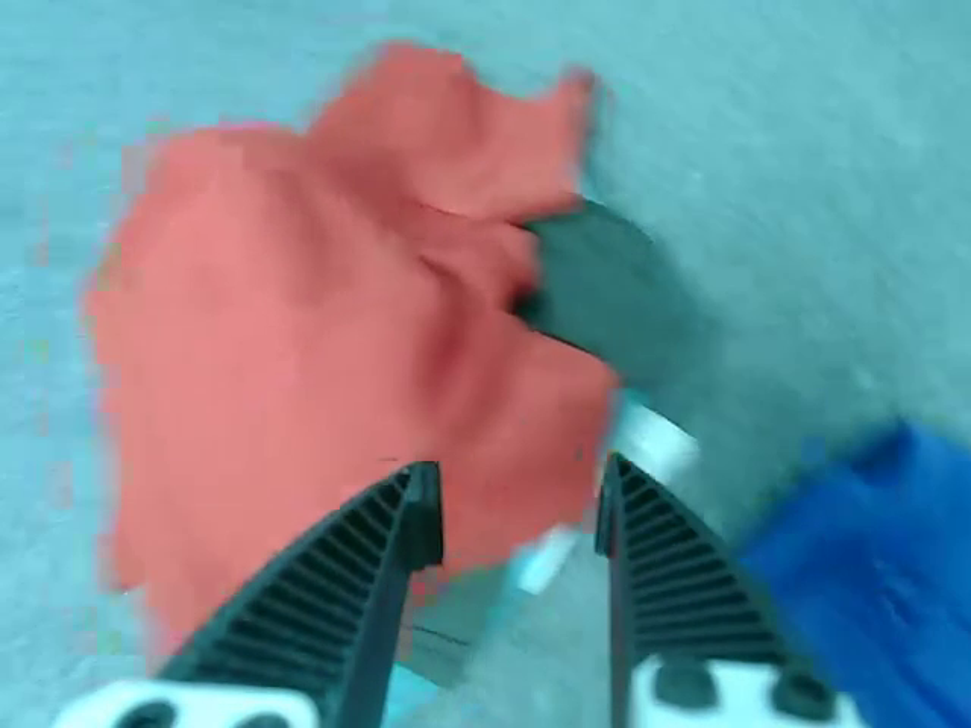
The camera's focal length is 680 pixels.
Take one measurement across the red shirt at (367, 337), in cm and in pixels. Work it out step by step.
True span ≈ 14.0 cm
Edges: (101, 365), (521, 322)
Span in the image = √((521 − 101)² + (365 − 322)²) = 422 px
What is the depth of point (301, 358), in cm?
18.2
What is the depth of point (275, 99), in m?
0.327
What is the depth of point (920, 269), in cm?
31.3
